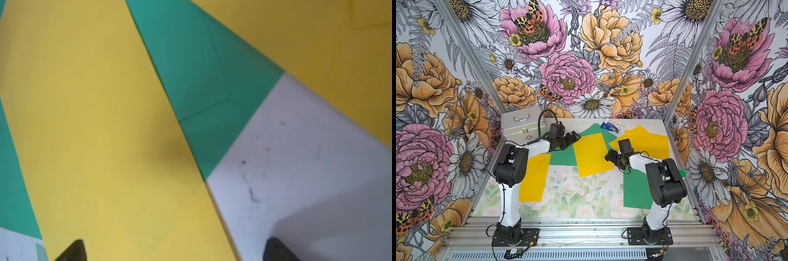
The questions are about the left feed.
Left or right: where is the yellow sheet at column 100, row 125 relative to the jaws?
left
Along the approach direction, how far is the yellow sheet at column 100, row 125 past the fingertips?
approx. 78 mm
Where does the yellow sheet at column 100, row 125 lie vertically with respect to the gripper's line of approach, according to the wrist camera?
19 mm up
